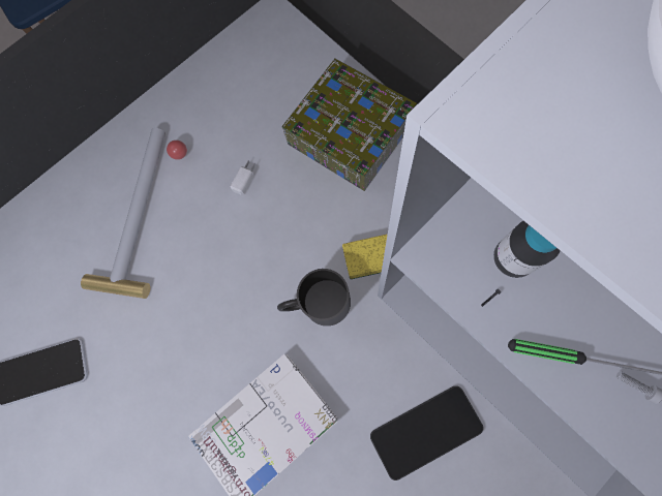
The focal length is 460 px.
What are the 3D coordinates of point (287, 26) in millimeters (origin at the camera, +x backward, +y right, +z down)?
(-910, -87, -437)

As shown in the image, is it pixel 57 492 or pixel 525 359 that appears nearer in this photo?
pixel 525 359

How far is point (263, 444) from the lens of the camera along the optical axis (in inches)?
26.98

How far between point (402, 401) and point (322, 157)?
0.420 meters

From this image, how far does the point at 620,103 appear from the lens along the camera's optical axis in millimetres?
217

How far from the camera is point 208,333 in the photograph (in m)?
0.765

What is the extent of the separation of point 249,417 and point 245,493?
103 millimetres

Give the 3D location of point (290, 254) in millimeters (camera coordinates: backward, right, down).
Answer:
(-789, -70, 11)

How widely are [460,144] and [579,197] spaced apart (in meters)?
0.058

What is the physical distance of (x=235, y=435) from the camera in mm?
691

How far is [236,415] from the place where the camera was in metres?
0.699

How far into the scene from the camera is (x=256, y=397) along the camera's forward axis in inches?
27.70

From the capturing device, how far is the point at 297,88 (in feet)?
2.862

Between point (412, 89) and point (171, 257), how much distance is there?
539 millimetres

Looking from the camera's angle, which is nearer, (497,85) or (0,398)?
(497,85)

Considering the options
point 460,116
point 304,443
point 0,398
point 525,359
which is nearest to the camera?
point 460,116

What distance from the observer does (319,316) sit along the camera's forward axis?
755 mm
